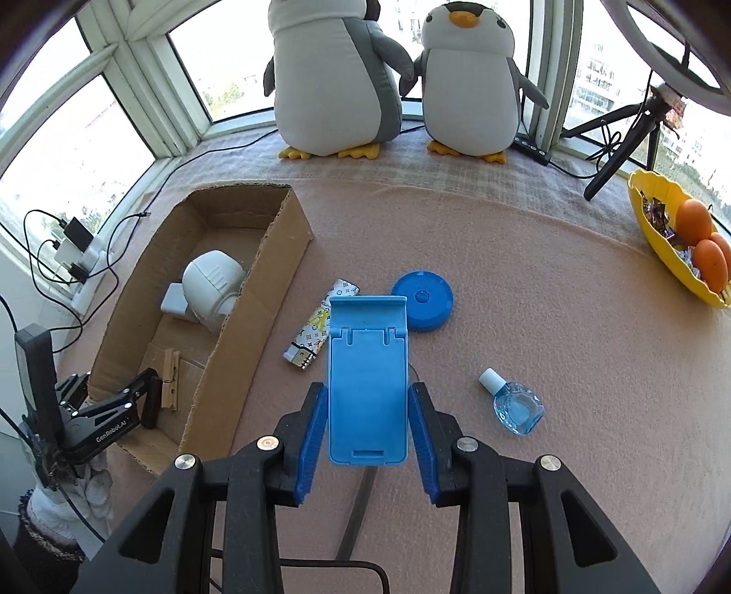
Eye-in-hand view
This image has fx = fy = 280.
the dark spoon handle located at (357,517)-the patterned lighter located at (320,329) closer to camera = dark spoon handle
the blue round disc located at (423,299) vs the blue phone stand located at (368,357) farther = blue round disc
closer one (point (173,325), point (355,544)) = point (355,544)
point (391,426) camera distance (inches) = 4.4
